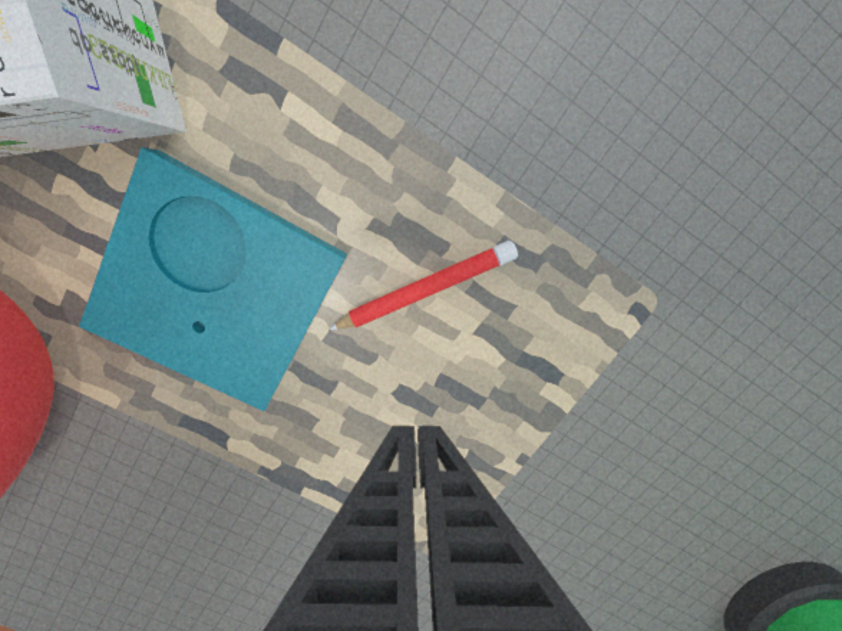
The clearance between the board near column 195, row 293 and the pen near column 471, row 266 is 1.0 centimeters.
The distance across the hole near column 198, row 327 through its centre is 0.6 centimeters.
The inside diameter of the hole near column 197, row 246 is 4.6 centimeters.
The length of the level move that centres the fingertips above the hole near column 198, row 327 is 10.2 centimeters.
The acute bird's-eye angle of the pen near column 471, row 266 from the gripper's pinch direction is 24°.
